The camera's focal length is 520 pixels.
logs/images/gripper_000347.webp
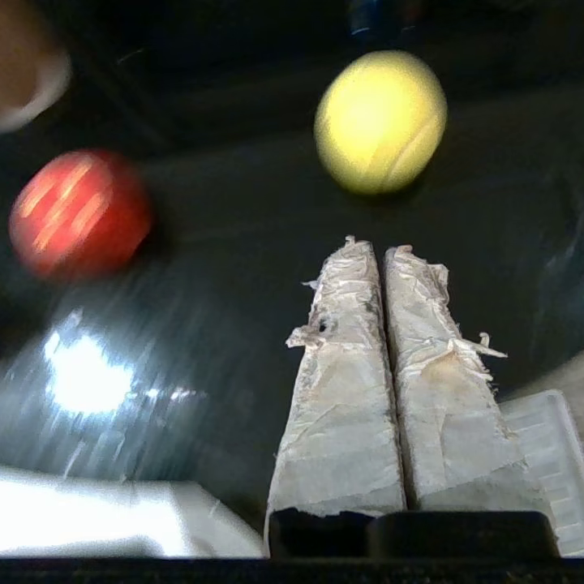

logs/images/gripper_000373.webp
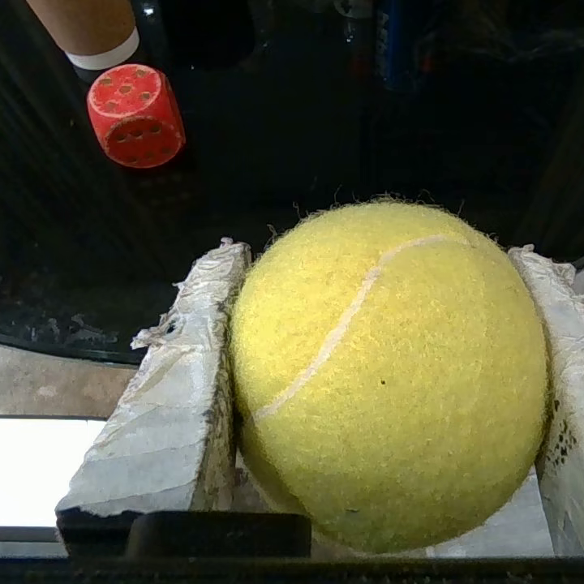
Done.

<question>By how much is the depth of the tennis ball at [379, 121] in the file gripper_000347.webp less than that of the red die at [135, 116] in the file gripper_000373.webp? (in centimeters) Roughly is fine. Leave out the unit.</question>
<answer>5</answer>
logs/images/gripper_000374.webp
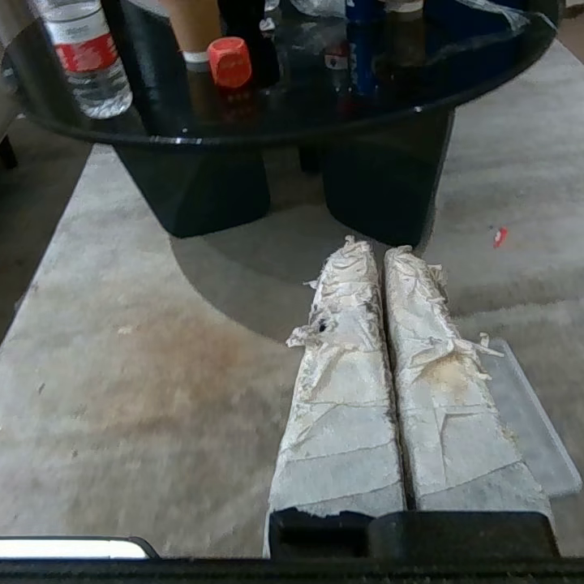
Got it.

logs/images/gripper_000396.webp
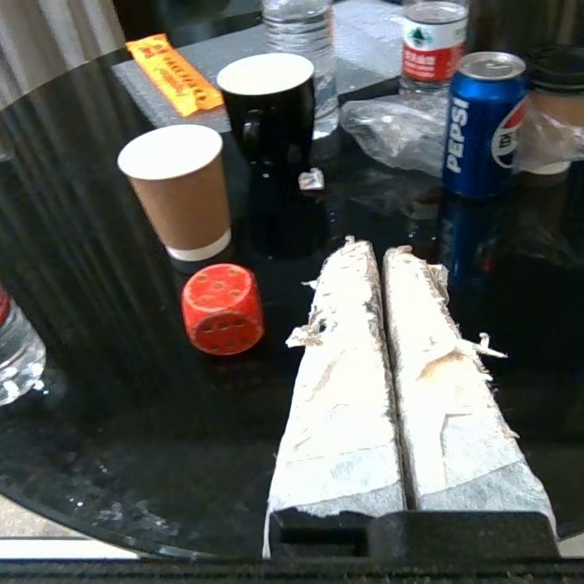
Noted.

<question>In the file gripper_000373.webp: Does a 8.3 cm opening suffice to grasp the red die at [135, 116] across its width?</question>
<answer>yes</answer>
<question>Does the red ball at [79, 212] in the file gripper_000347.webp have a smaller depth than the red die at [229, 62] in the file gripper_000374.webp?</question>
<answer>yes</answer>
